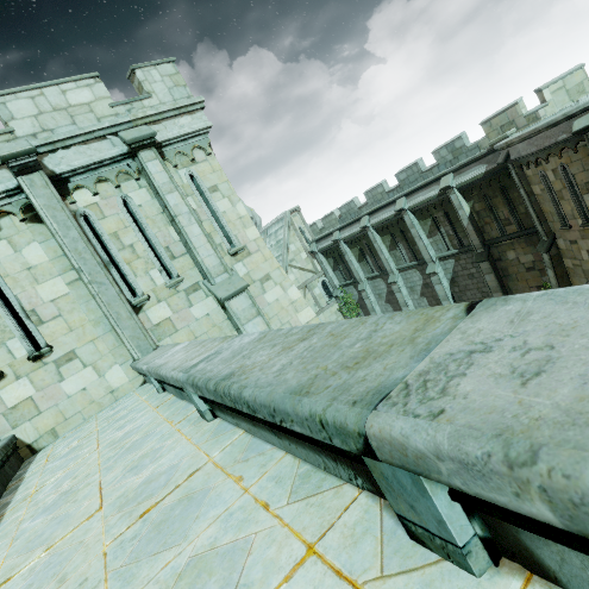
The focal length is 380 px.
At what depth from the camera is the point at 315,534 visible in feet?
5.68

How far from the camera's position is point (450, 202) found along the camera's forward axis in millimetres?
20944

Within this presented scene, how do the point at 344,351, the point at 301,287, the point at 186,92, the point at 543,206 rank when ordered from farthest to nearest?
the point at 301,287, the point at 543,206, the point at 186,92, the point at 344,351

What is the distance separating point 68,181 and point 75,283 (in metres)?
2.42

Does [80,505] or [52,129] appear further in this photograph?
[52,129]

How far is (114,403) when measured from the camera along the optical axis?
8.70 m

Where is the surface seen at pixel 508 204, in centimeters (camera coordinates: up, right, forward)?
(459, 1085, 1858)

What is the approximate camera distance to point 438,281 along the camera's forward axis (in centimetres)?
2362

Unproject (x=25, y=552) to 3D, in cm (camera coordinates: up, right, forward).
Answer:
(-219, -227, 342)

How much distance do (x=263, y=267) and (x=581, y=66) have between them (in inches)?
767

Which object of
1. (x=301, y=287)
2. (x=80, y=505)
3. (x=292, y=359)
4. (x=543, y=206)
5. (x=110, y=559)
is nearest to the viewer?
(x=292, y=359)

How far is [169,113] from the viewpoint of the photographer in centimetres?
1024

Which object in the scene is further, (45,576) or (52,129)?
(52,129)

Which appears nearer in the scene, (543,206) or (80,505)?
(80,505)

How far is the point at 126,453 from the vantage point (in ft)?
15.1

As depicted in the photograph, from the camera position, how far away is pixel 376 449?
4.02 feet

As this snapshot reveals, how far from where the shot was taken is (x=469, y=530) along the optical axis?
1.15 m

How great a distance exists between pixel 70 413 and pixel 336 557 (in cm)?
881

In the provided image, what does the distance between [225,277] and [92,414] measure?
14.3 ft

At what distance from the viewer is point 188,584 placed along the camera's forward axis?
1.91 meters

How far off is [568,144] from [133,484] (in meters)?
16.2

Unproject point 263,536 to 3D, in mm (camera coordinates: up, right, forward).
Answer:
(-1192, -148, 1924)

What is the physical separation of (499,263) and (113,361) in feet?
63.8
